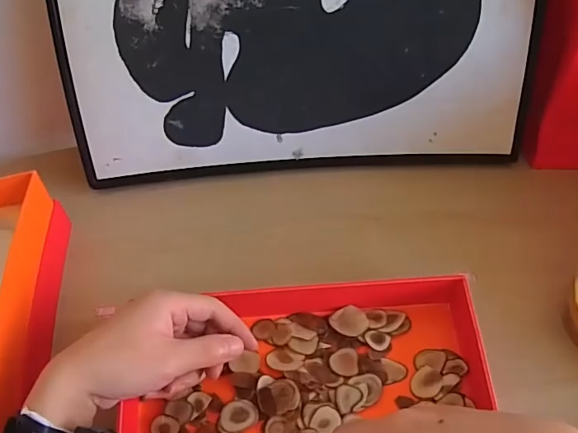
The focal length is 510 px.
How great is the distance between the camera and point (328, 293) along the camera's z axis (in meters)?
0.44

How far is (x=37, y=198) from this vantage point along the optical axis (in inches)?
18.35

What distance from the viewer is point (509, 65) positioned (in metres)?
0.49

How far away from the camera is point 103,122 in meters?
0.52

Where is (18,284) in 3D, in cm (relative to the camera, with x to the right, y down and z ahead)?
(-24.4, 5.1, 40.9)

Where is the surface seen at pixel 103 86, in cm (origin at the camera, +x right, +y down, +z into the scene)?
(-19.3, -14.1, 49.4)

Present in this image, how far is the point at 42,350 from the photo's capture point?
429mm

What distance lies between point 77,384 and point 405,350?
0.27 metres

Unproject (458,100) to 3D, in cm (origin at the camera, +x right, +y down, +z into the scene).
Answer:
(17.9, -13.1, 51.9)

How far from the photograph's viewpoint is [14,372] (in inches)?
14.63

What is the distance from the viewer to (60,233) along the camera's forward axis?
1.698 feet

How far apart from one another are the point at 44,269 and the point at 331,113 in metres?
0.33

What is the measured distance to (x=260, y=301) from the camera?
44.5 cm

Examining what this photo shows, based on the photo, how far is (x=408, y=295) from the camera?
1.446 ft
